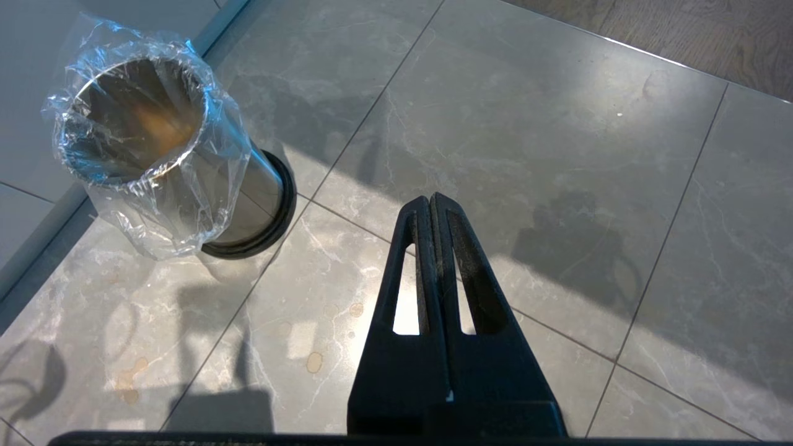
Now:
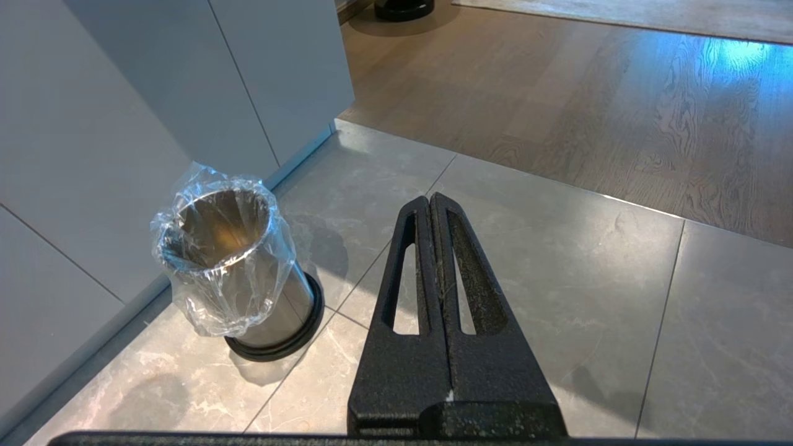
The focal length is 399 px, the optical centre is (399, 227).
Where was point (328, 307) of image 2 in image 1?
[301, 195]
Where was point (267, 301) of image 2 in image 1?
[222, 210]
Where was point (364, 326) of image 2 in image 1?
[344, 217]
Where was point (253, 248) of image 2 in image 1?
[188, 150]
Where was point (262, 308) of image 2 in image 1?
[217, 219]
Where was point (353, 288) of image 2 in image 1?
[328, 172]
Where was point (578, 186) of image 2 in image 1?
[605, 35]
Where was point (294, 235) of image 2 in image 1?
[251, 105]
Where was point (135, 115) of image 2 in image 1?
out of view
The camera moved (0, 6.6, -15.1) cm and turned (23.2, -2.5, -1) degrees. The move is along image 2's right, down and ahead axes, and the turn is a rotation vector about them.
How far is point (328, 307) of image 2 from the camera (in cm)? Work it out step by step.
Match in image 1: (301, 195)
Lens distortion: small
Corrected for the turn = (301, 195) rotated by (-23.2, 2.5, 1) degrees = (314, 359)
Disparity in y = 359 − 307 = 52 px
Pixels from centre = 359 − 227 = 132 px
Depth = (focal length × move down − pixels from centre × move ahead) ÷ disparity = (399 × 6.6 − 132 × (-15.1)) ÷ 52 = (2633.4 − (-1993.2)) ÷ 52 = 4626.6 ÷ 52 = 89.0 cm
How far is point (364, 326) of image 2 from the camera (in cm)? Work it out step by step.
Match in image 1: (344, 217)
Lens distortion: small
Corrected for the turn = (344, 217) rotated by (-23.2, 2.5, 1) degrees = (357, 385)
Disparity in y = 385 − 326 = 59 px
Pixels from centre = 385 − 227 = 158 px
Depth = (focal length × move down − pixels from centre × move ahead) ÷ disparity = (399 × 6.6 − 158 × (-15.1)) ÷ 59 = (2633.4 − (-2385.8)) ÷ 59 = 5019.2 ÷ 59 = 85.1 cm
